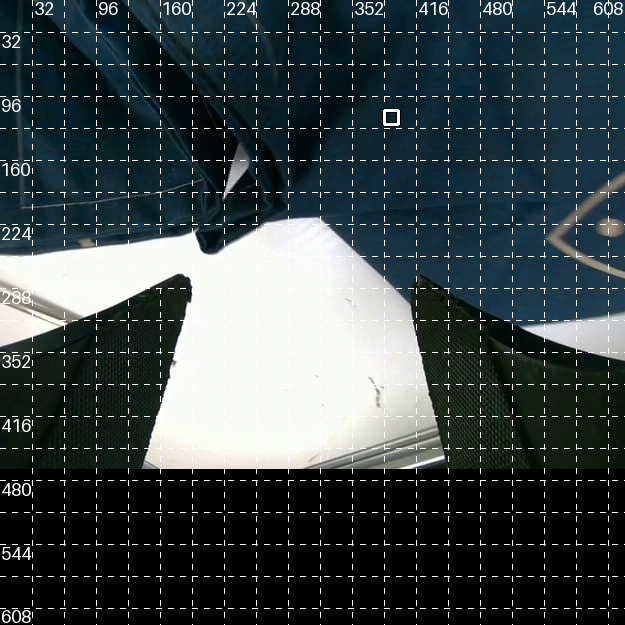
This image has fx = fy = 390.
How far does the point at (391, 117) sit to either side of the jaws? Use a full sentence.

The horizontal offset in the image from the tool tip to the point at (391, 117) is 4.4cm to the right.

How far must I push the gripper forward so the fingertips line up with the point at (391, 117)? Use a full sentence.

Looking down the gripper's axis, the fingertips are behind the point at (391, 117) by 8.5cm.

